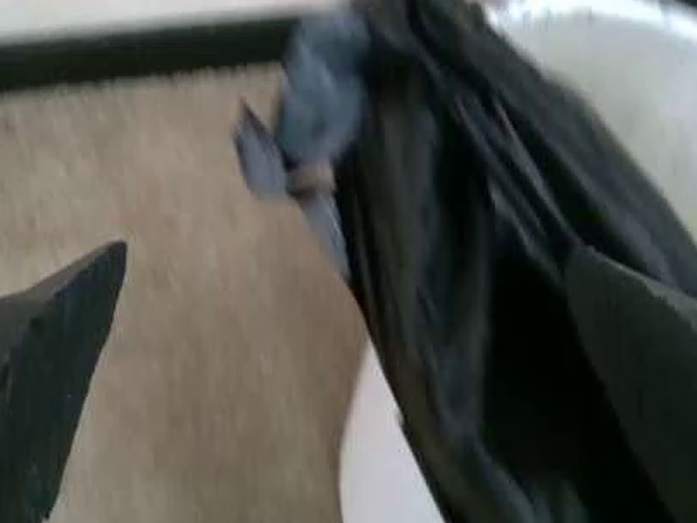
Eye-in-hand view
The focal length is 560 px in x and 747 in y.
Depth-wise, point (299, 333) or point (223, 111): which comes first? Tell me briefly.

Looks like point (299, 333).

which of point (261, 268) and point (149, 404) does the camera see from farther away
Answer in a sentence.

Point (261, 268) is farther.

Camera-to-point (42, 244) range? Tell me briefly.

About 48.6 cm.

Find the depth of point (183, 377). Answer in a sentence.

Its depth is about 46.2 cm.

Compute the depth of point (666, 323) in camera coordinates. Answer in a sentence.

It's about 9.9 cm away.

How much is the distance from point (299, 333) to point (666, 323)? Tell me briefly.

Roughly 41.7 cm in a straight line.

